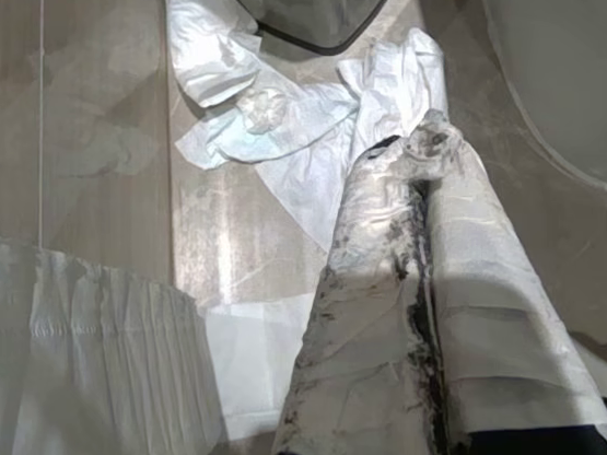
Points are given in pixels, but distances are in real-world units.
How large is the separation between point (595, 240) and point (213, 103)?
40.0 centimetres

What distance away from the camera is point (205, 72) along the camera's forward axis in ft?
2.295

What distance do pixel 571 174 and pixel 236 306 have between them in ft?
1.183

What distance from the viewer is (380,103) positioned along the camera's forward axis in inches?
26.39

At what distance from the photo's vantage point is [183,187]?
734mm

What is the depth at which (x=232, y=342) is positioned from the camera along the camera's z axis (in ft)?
2.327

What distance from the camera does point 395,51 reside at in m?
0.694

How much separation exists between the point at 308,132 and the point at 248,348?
0.728 ft

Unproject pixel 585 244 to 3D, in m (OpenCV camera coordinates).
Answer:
(0.281, 0.017, 0.687)

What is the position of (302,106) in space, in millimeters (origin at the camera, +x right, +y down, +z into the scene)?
(1, -122, 713)

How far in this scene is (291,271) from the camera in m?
0.714

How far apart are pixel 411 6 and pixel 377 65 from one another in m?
0.099

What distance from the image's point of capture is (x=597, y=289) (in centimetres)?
67.9

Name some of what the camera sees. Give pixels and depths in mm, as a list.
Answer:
- tiled floor (228, 243): 723 mm

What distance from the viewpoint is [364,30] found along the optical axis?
73.0 cm
